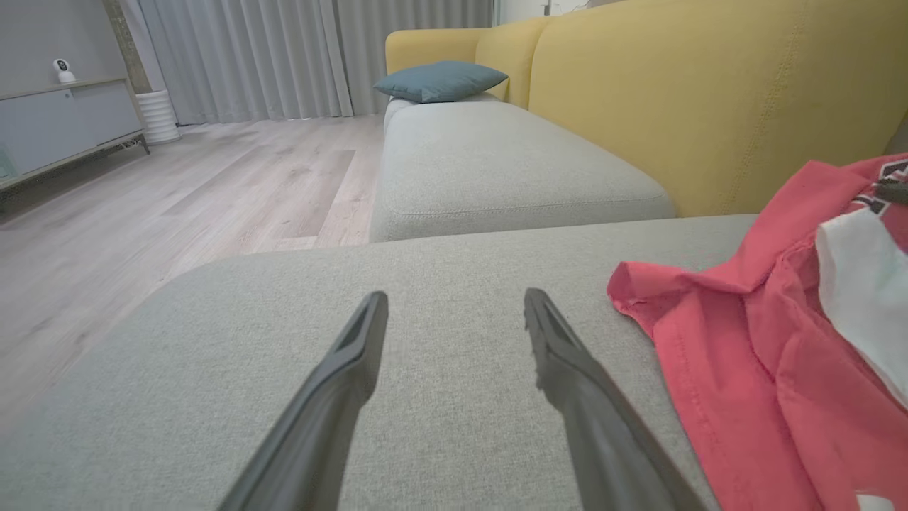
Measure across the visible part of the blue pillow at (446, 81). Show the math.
Actual size ≈ 65.0 cm
Endpoints: (374, 85), (508, 78)
Size in the image = sqrt((508 - 374)^2 + (85 - 78)^2) = 134 px
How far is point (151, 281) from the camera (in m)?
1.007
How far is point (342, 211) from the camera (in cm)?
140.1
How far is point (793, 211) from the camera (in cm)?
25.6
